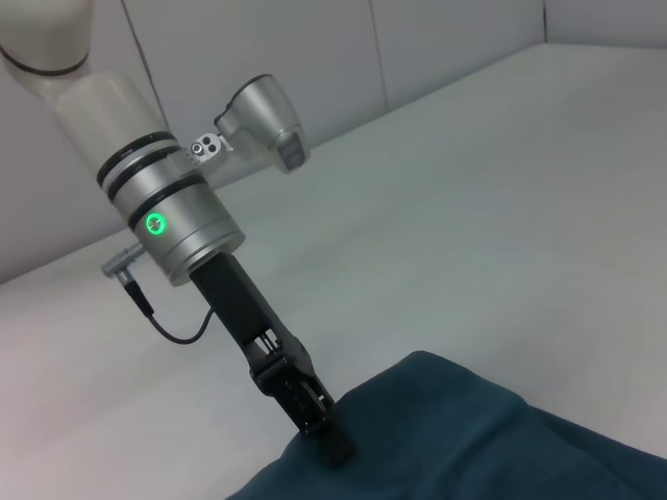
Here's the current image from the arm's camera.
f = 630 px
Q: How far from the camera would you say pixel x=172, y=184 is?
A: 412 millimetres
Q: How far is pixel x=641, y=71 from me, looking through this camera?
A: 1017 millimetres
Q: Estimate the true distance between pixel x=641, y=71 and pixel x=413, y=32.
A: 376 millimetres
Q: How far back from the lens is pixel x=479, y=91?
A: 1123 millimetres
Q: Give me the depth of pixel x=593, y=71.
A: 1076 millimetres
